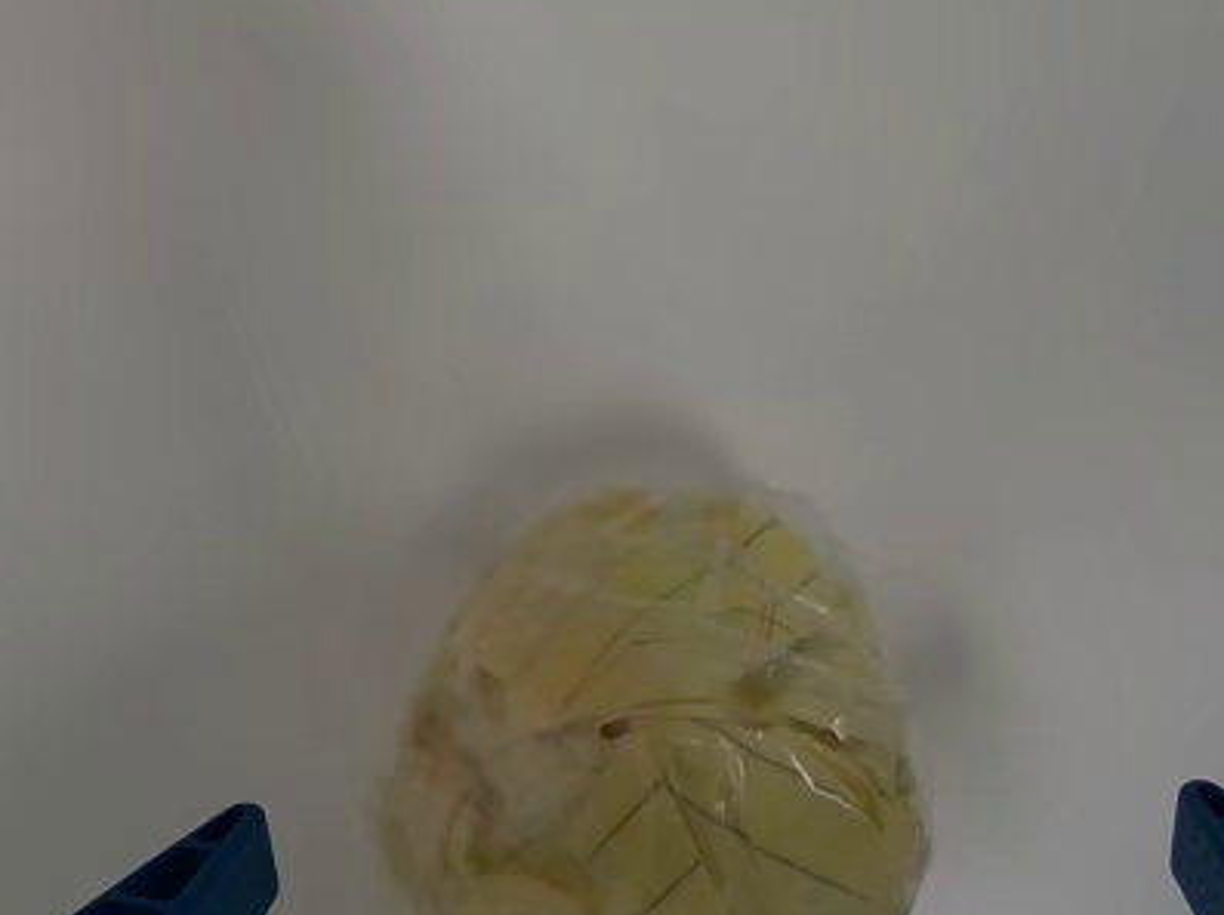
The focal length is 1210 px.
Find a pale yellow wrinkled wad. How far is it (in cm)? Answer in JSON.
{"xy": [658, 796], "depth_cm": 11.6}
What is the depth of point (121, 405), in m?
0.170
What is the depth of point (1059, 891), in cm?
18.3
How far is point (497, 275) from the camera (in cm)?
17.9
